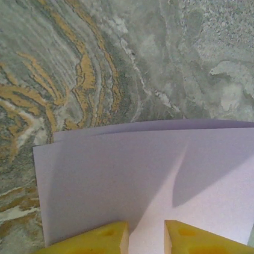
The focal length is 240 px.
To center the paper seen at (156, 174) on the gripper's axis, what sideways and vertical motion is required?
Right: 5 mm / up: 18 mm.

How far ahead of your fingertips is the paper seen at (156, 174), counting only the way the gripper faces?
15 mm.

